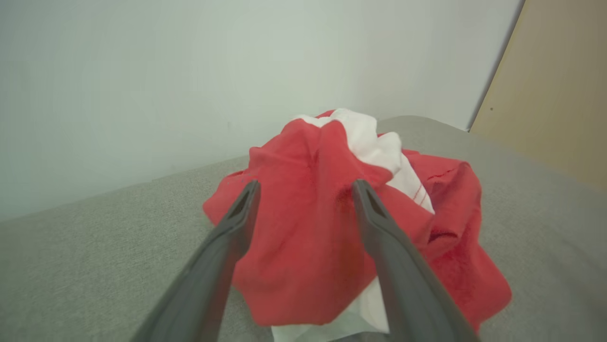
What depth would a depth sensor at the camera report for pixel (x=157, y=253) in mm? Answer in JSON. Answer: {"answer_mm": 209}
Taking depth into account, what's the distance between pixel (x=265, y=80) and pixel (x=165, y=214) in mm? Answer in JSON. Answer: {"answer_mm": 338}
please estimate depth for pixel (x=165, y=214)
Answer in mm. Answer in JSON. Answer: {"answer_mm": 253}
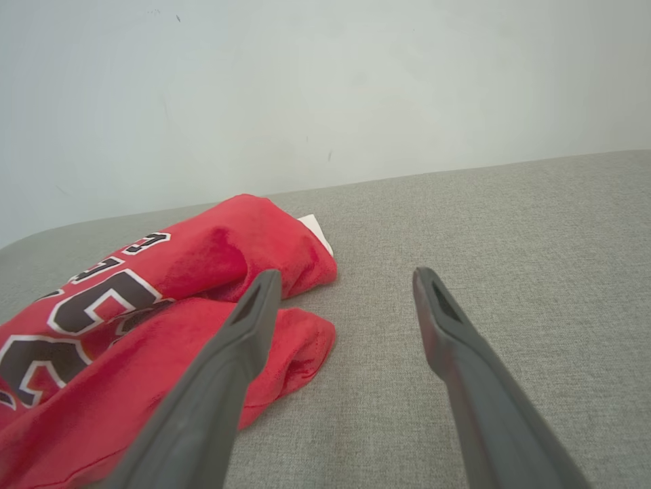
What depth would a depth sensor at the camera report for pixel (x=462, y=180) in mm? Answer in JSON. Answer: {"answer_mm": 379}
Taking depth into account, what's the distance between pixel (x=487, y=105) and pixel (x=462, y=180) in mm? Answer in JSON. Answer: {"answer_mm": 210}
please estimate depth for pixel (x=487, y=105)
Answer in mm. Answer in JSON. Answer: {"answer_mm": 500}
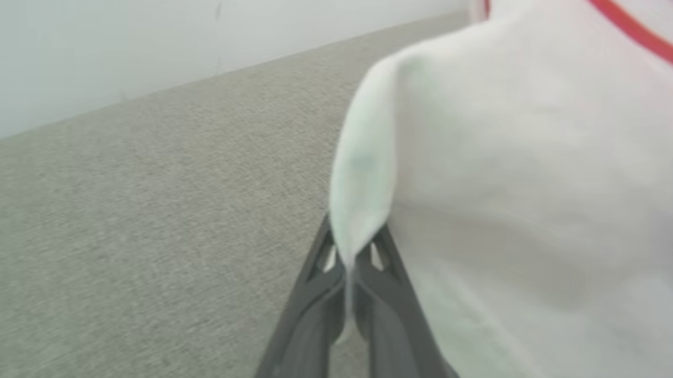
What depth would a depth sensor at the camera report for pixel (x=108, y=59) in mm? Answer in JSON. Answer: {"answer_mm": 400}
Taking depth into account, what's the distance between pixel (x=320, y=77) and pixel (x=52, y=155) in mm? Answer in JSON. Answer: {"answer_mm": 184}
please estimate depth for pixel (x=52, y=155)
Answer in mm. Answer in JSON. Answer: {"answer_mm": 246}
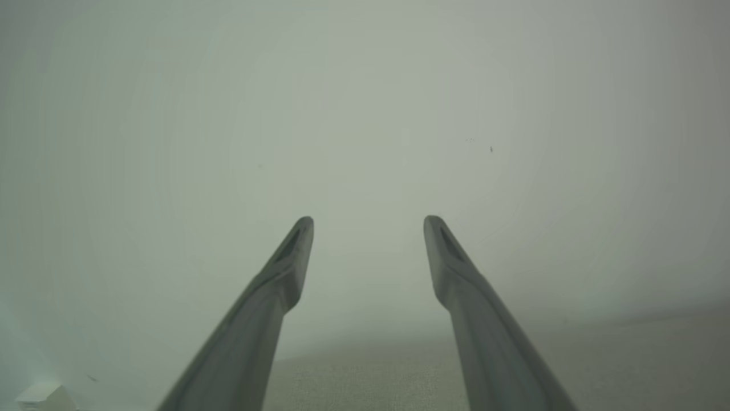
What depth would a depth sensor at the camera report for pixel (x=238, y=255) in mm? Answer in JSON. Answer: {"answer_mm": 472}
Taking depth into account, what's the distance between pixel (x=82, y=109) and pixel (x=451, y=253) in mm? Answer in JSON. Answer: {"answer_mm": 595}
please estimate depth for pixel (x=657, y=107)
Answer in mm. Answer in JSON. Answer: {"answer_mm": 386}
